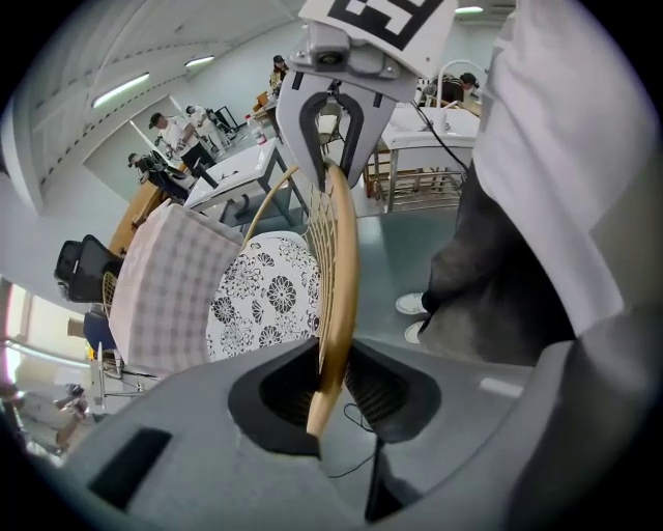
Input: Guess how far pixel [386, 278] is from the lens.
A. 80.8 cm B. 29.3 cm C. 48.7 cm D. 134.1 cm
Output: A
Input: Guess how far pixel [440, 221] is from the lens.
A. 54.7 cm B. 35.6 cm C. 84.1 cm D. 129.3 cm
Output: C
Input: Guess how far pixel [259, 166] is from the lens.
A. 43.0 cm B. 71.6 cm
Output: B
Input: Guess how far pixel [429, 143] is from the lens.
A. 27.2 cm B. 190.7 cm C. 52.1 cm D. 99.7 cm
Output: C
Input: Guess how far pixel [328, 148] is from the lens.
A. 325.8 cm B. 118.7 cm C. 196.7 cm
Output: C
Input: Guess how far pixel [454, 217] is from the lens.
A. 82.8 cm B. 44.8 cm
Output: A
